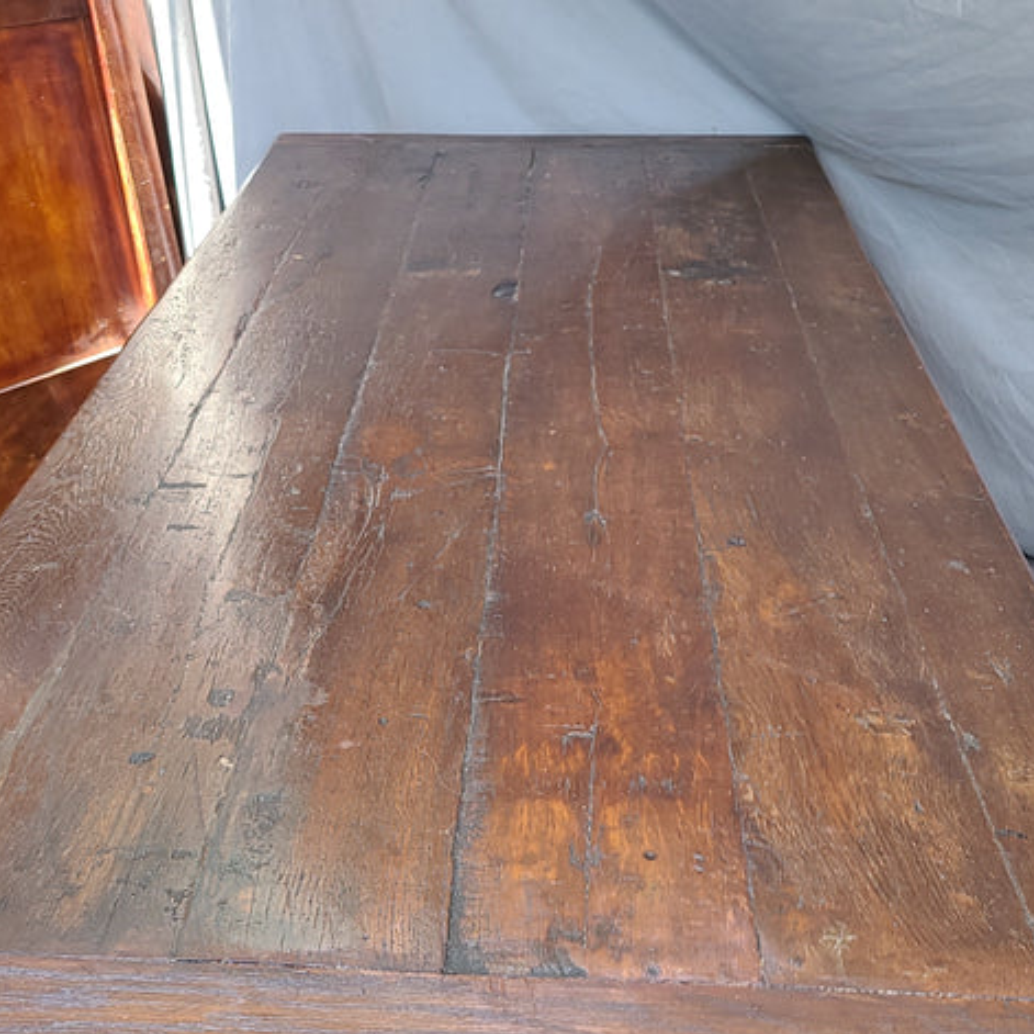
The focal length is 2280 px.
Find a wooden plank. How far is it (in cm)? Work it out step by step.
Pixel: (817, 639)
Edges: (679, 152), (916, 982)
Apparent size = √((916 − 679)² + (982 − 152)²) = 863 px
True size ≈ 75.0 cm
Depth = focal length × true size ÷ apparent size = 2280 × 75.0 ÷ 863 = 198.1 cm
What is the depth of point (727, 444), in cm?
237.2
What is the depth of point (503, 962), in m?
1.71
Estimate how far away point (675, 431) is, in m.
2.41
